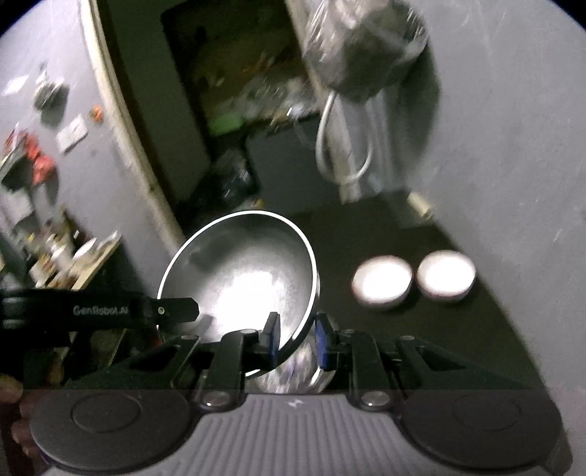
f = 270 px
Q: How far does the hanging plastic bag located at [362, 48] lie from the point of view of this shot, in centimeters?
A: About 31.5 cm
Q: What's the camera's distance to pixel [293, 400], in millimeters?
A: About 55 mm
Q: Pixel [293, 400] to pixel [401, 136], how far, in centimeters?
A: About 65.9 cm
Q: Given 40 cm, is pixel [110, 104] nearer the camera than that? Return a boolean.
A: False
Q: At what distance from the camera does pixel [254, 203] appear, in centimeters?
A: About 180.3 cm
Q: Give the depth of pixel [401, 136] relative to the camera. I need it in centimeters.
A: About 57.7 cm
